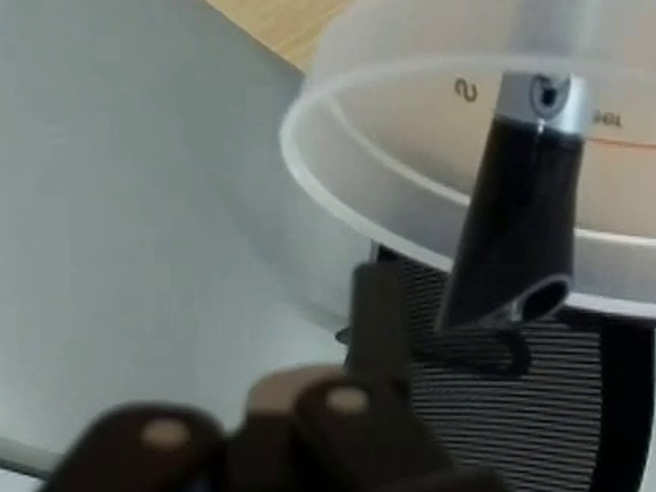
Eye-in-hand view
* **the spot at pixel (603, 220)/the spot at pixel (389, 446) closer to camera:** The spot at pixel (389, 446).
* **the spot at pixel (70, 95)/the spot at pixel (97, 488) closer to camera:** The spot at pixel (97, 488).
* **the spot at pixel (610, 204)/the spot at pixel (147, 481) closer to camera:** The spot at pixel (147, 481).
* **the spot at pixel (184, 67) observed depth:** 1.339 m.
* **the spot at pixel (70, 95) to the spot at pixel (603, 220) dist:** 1.121 m.
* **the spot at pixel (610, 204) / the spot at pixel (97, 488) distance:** 0.125 m.
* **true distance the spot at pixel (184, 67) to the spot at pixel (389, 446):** 1.256 m.
